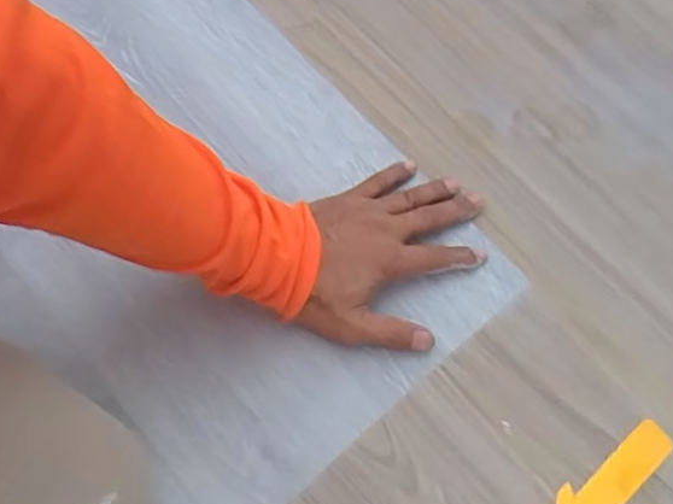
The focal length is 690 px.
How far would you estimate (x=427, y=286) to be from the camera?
1.790ft

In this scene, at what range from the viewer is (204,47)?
62.1 cm

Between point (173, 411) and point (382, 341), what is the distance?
0.167 metres

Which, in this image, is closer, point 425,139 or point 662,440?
point 662,440

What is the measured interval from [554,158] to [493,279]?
0.123 metres

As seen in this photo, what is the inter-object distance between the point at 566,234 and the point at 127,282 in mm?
356

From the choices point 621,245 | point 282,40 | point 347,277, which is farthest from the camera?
point 282,40

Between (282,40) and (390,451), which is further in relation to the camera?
(282,40)

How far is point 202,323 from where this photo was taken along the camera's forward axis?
53.6cm

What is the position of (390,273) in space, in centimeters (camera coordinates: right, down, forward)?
(4.0, 1.6, 51.8)

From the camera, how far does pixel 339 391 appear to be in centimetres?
52.0

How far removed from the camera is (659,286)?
557 millimetres

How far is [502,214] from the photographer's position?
0.572 metres

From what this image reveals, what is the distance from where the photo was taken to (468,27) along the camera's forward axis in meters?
0.636

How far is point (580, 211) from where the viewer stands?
0.580 meters

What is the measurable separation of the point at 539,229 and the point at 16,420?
41.0 centimetres

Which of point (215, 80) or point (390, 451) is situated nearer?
point (390, 451)

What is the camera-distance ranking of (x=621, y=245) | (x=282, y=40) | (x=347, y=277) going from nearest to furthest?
(x=347, y=277) < (x=621, y=245) < (x=282, y=40)

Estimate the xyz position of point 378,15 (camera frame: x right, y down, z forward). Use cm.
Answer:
(3.7, -21.1, 64.3)

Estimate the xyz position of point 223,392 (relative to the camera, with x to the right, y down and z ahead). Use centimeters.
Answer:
(-8.6, 10.7, 51.8)

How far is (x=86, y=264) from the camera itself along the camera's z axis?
55.2cm

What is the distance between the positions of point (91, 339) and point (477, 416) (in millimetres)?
303

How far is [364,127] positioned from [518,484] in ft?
1.015
